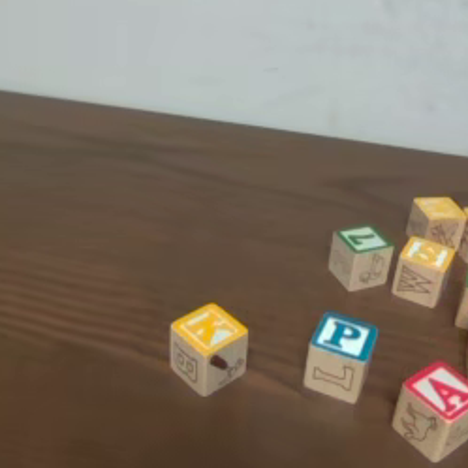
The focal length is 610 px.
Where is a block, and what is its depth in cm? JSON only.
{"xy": [438, 410], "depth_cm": 28.1}
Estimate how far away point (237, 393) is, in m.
0.32
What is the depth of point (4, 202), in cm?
47.3
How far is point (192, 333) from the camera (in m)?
0.31
